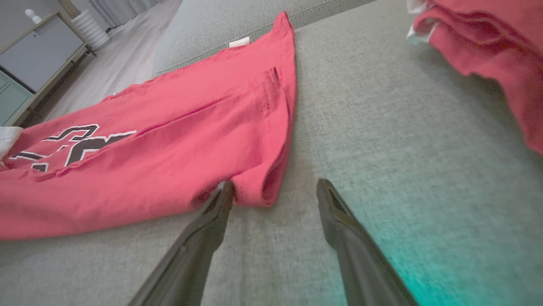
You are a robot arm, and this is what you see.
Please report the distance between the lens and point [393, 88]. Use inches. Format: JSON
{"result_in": 4.9}
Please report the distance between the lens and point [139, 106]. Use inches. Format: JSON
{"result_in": 8.6}
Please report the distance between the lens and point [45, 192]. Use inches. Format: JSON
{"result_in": 5.9}
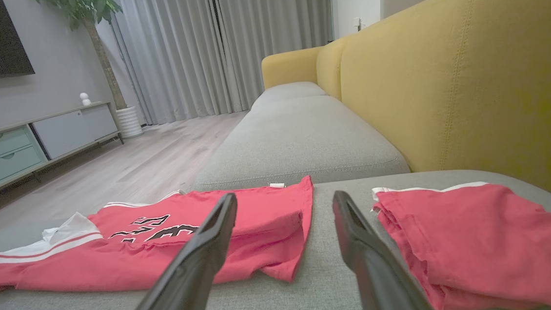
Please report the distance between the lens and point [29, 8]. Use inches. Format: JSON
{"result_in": 90.7}
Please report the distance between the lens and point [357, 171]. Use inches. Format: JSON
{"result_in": 21.5}
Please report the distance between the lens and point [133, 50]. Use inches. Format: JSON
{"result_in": 139.3}
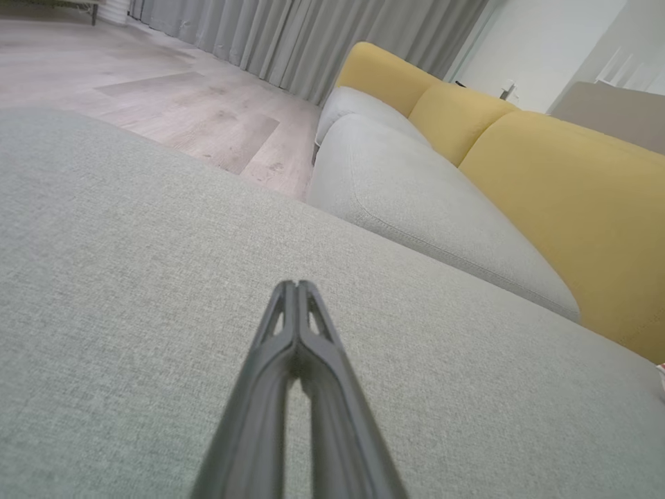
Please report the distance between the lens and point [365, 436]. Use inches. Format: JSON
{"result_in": 2.3}
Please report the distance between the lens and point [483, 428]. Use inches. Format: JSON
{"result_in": 8.6}
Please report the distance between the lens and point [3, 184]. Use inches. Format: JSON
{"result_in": 7.8}
